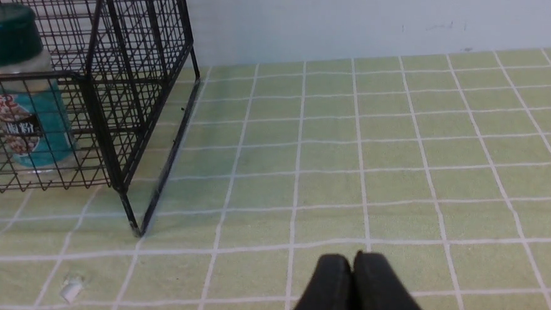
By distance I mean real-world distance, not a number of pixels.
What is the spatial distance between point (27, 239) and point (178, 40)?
22.2 cm

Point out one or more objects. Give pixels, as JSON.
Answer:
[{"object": "rack", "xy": [109, 71]}]

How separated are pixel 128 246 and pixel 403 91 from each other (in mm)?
277

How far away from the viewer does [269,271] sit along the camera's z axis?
0.340m

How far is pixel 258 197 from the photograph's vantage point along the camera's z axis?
40.3 cm

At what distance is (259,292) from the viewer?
0.328 metres

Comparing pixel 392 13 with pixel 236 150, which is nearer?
pixel 236 150

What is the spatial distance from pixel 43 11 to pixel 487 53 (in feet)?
1.420

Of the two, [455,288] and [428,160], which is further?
[428,160]

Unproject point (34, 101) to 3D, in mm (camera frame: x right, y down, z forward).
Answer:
(-139, -31, 345)

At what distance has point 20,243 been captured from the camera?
0.389 m

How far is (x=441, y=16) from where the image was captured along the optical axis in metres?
0.541

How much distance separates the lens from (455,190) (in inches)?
15.04

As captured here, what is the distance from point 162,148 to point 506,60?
0.337 meters

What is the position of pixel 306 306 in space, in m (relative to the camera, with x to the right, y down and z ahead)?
(0.005, 0.025, 0.092)

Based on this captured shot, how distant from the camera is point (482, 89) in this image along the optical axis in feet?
1.638

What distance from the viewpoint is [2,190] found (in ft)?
1.443

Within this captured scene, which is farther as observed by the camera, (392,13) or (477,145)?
(392,13)
